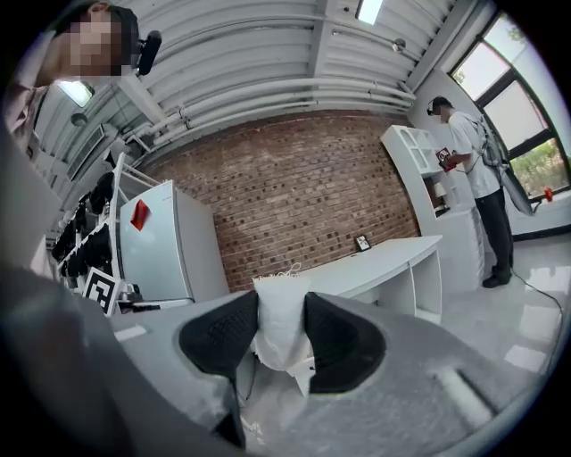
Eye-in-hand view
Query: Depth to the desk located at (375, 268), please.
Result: 0.68 m.
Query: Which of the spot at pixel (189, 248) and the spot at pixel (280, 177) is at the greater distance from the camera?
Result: The spot at pixel (280, 177).
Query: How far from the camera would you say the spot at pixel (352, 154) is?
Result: 1.31 m.
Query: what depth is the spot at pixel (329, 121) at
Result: 1.37 m.
